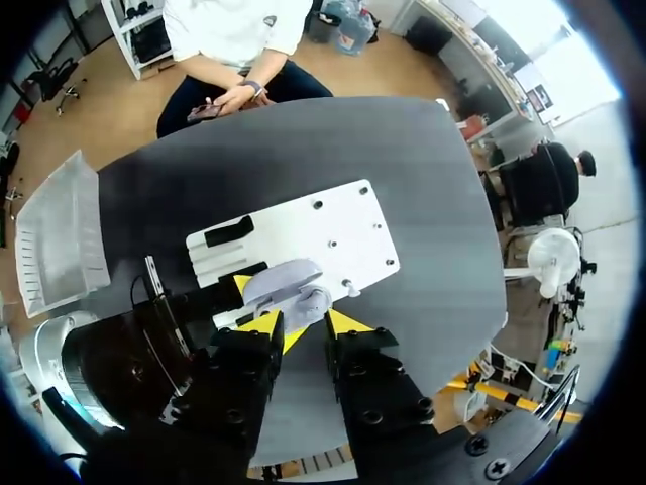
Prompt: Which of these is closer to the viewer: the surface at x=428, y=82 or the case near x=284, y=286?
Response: the case near x=284, y=286

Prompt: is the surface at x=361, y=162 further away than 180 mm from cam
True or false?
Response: true

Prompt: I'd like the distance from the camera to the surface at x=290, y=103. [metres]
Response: 0.335 m

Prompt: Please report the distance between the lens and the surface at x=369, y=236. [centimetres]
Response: 32.5 cm

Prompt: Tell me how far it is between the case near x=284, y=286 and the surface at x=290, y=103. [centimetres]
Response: 34.9 cm

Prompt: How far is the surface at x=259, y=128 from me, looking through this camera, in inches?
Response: 12.5 in

